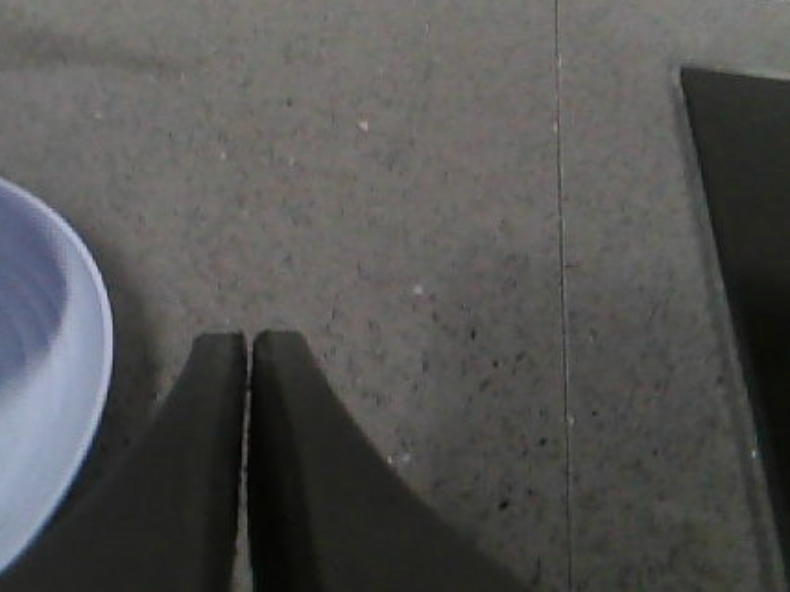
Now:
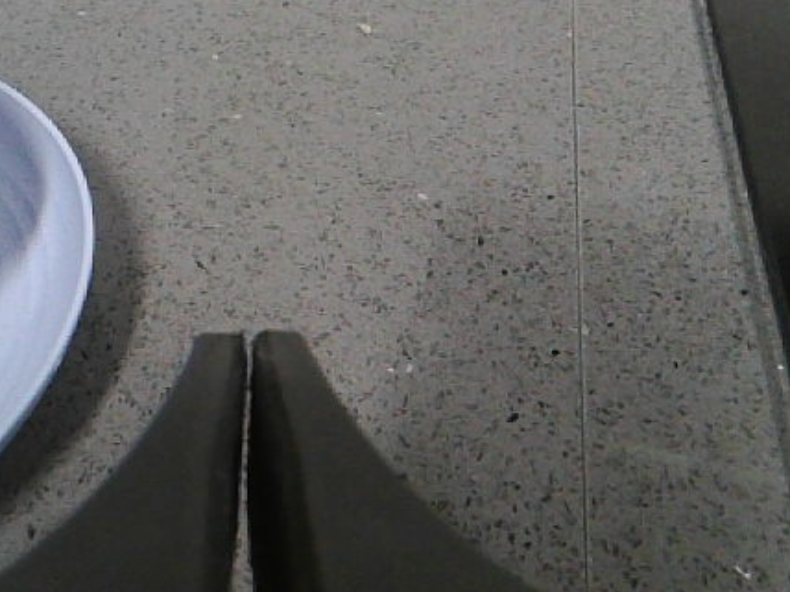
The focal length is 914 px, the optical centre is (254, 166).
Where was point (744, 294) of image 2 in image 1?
[720, 382]
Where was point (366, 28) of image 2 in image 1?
[364, 125]
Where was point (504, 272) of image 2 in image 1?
[495, 363]
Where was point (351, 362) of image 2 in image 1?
hidden
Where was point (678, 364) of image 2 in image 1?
[657, 451]
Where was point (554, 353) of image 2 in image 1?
[542, 441]
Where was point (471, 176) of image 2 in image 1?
[463, 269]
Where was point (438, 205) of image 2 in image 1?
[433, 298]
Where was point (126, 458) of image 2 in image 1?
on the gripper
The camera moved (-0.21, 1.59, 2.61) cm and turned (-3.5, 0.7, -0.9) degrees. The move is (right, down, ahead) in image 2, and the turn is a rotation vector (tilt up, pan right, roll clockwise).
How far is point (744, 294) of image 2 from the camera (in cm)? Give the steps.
In image 1: (720, 382)
Lens distortion: small
With the camera's turn undone = (720, 382) rotated by (3.5, -0.7, 0.9) degrees = (697, 330)
Disparity in x = 697 - 744 = -47 px
Pixels from centre = 697 - 254 = 443 px
Depth = (focal length * move right - pixels from centre * move ahead) / disparity = (914 * (-0.21) - 443 * 2.61) / (-47) = (-191.94 - 1156.23) / (-47) = -1348.17 / (-47) = 28.7 cm
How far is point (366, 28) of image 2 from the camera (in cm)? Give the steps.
In image 1: (364, 125)
Lens distortion: small
With the camera's turn undone = (364, 125) rotated by (3.5, -0.7, 0.9) degrees = (354, 71)
Disparity in y = 71 - 28 = 43 px
Pixels from centre = 71 - 166 = -95 px
Depth = (focal length * move down - pixels from centre * move ahead) / disparity = (914 * 1.59 - (-95) * 2.61) / 43 = (1453.26 - (-247.95)) / 43 = 1701.21 / 43 = 39.6 cm
